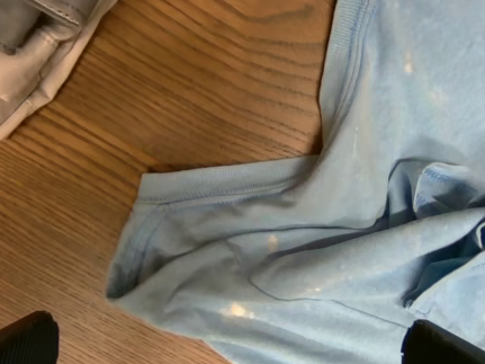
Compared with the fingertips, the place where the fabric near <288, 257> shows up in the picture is higher.
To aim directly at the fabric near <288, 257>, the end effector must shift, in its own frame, down.
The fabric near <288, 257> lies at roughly 22.0 cm from the camera.
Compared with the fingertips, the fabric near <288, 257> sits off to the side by 3.4 cm to the right.
